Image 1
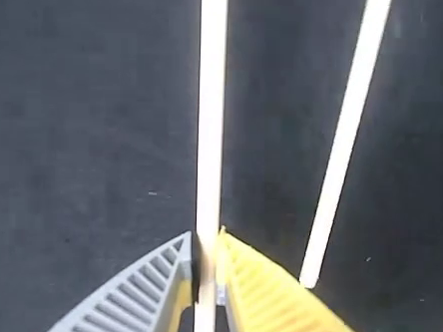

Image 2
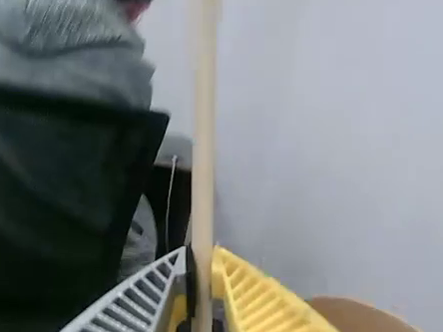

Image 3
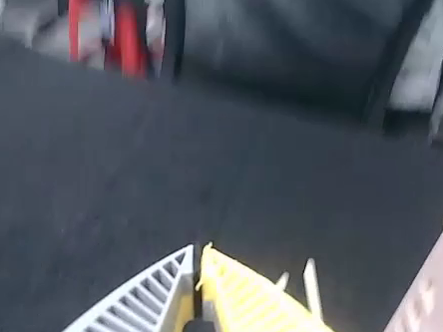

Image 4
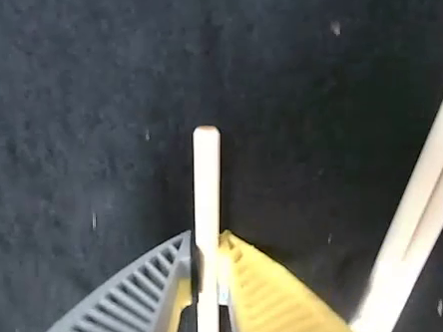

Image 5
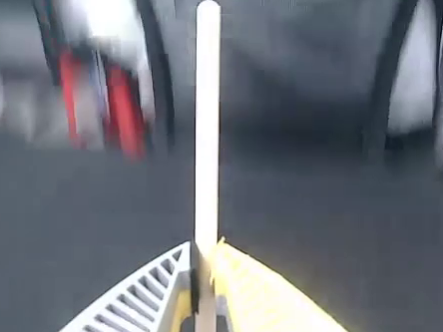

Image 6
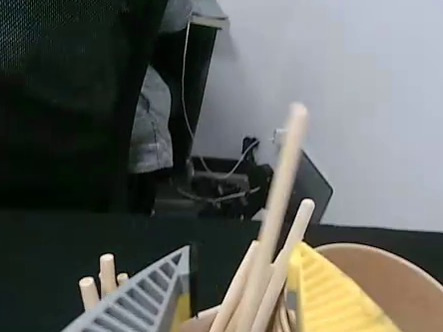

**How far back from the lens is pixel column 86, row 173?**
around 78.5 cm

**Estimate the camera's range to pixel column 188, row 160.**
around 166.4 cm

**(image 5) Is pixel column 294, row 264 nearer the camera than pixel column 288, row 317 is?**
no

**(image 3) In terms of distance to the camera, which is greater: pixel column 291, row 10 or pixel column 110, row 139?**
pixel column 291, row 10

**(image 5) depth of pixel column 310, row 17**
around 64.5 cm

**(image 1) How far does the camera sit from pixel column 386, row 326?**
around 14.8 cm

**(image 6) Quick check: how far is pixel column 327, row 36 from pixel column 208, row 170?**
around 65.8 cm

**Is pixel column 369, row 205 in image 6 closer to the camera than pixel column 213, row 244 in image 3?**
no

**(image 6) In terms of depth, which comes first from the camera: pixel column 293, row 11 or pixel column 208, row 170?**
pixel column 293, row 11

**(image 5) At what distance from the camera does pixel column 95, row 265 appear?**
around 35.5 cm

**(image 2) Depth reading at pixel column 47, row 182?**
around 67.4 cm

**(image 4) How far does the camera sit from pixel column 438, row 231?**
around 11.0 cm

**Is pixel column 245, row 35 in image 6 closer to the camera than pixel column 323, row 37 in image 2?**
no

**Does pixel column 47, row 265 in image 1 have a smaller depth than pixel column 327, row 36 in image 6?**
yes

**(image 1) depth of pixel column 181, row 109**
around 14.1 cm

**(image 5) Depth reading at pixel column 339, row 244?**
around 36.6 cm

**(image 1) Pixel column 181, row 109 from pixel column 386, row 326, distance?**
around 9.7 cm

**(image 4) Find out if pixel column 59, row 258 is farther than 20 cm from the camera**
no

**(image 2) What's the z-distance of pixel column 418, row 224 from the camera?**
around 96.1 cm

